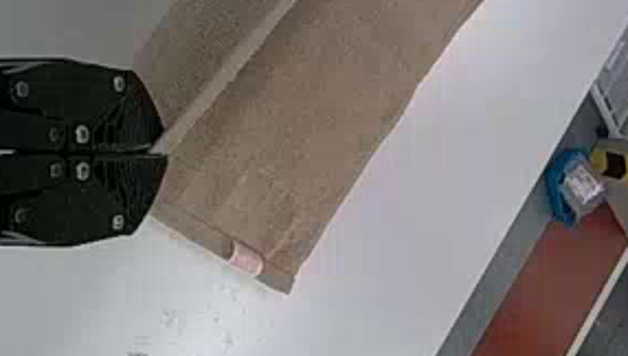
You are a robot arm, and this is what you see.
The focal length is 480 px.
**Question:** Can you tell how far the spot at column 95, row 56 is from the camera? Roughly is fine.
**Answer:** 282 mm

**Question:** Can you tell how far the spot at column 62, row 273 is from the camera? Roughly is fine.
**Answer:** 306 mm

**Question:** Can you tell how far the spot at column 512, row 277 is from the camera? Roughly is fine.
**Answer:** 2083 mm

